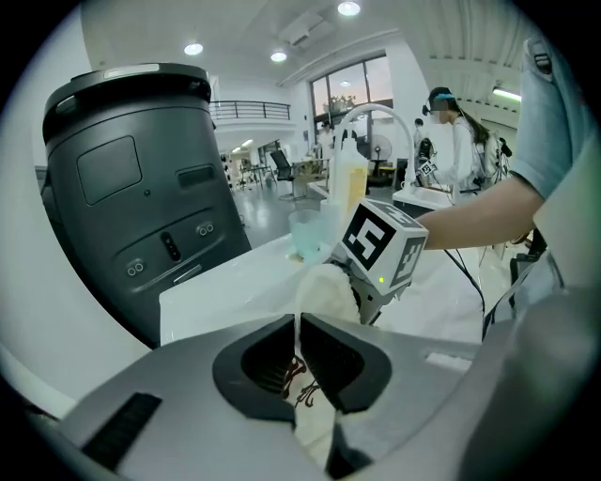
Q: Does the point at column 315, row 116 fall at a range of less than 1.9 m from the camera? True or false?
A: False.
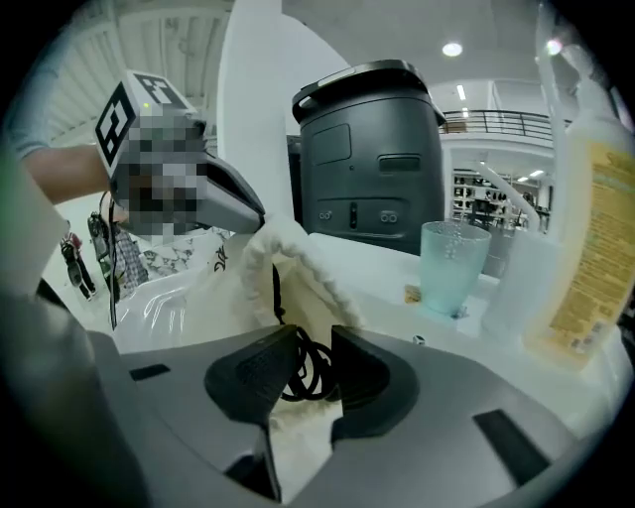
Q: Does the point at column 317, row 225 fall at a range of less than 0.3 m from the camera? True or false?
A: False.
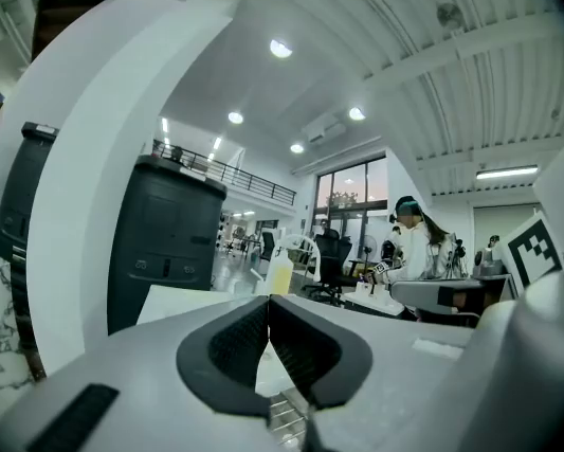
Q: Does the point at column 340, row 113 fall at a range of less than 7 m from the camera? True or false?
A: True.
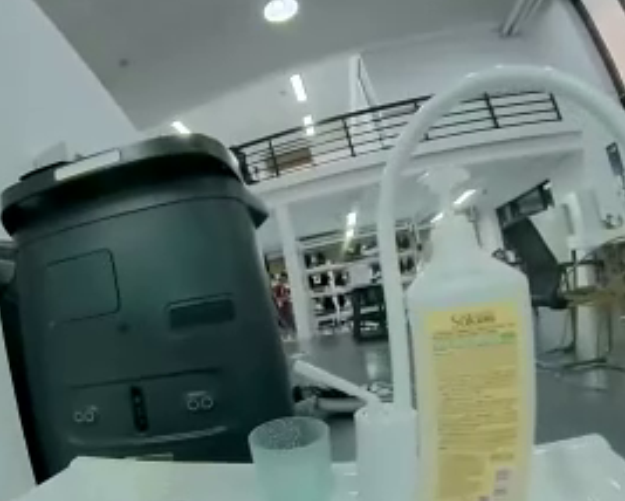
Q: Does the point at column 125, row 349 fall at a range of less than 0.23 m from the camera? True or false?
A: False.
